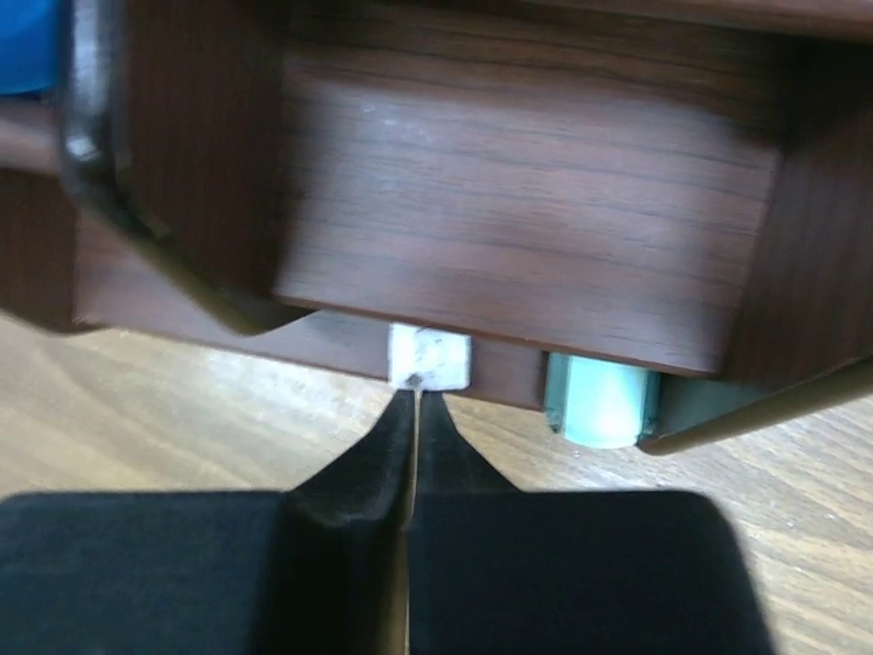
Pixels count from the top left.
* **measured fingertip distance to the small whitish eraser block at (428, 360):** 1.7 centimetres
